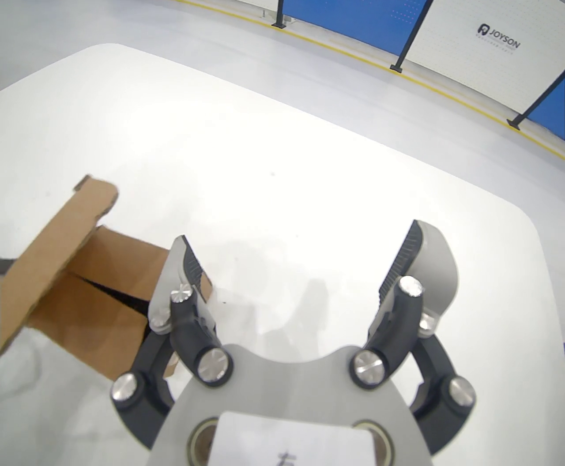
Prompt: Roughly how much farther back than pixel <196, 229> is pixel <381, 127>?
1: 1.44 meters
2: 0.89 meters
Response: 1: 1.44 meters

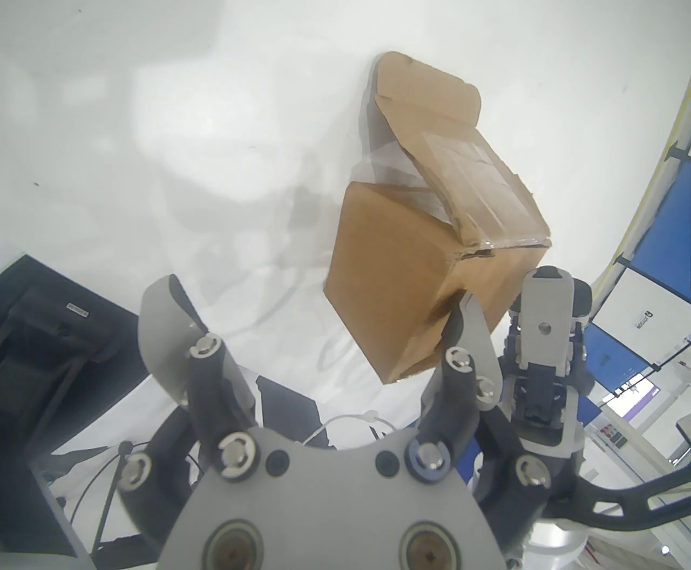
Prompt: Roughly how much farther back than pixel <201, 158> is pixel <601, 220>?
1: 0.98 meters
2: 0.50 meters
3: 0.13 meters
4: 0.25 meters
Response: 4: 0.25 meters

